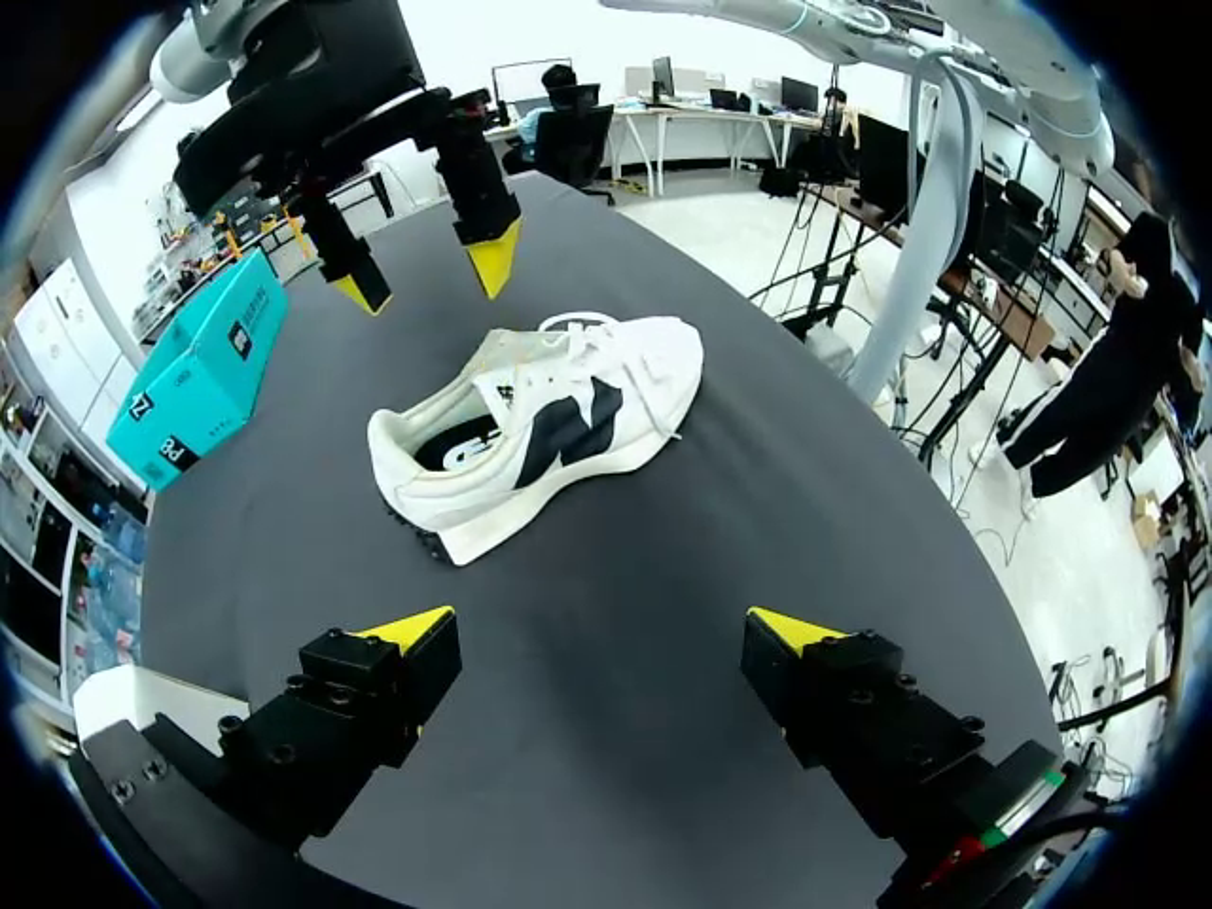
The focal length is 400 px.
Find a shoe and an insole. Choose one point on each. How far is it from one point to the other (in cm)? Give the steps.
Shoe: pixel (550, 408), depth ≈ 25.0 cm
Insole: pixel (457, 445), depth ≈ 27.2 cm
Difference across the image ≈ 7.4 cm
Depth difference = 27.2 - 25.0 = 2.2 cm
Total distance = √(difference across the image² + depth difference²) = √(7.4² + 2.2²) = 7.7 cm
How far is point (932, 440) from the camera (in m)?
0.618
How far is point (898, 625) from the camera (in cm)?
22.6
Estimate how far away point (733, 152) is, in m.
3.014
